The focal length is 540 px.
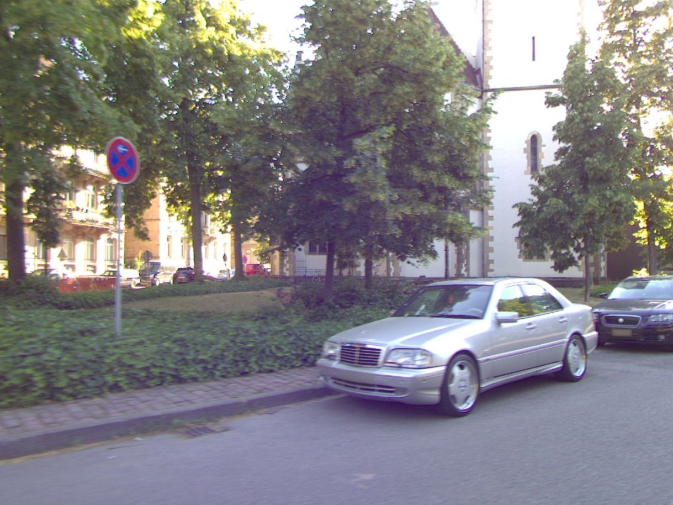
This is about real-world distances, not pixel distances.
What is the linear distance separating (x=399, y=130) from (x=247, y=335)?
6.09 metres

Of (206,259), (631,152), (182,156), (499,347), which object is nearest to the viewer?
(499,347)

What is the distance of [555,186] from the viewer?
2124 centimetres

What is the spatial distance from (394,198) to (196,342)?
15.2 ft

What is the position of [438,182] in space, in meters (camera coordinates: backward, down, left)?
(-11.00, -1.36, -2.05)

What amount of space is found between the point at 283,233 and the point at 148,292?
43.7ft

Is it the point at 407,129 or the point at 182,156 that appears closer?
the point at 407,129

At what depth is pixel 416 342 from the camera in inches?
220

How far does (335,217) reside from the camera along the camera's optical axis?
10207mm

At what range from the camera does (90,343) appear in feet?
21.4

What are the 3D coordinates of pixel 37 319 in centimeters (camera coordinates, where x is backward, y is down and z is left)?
(-728, 86, 404)

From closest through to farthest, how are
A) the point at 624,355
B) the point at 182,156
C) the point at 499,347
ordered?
1. the point at 499,347
2. the point at 624,355
3. the point at 182,156

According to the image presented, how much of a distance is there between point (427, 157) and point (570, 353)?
503 centimetres

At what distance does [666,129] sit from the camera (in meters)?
26.4

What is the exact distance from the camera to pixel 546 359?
23.4ft

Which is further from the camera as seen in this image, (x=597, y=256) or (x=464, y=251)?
(x=597, y=256)

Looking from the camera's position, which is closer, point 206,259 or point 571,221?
point 571,221

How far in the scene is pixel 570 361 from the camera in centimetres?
761

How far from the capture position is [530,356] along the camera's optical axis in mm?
6940

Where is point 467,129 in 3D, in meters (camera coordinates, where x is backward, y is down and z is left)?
(-11.35, -2.46, -2.73)

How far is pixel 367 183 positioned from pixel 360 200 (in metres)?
2.07

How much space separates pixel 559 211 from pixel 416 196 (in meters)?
11.6

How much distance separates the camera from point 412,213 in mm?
10559
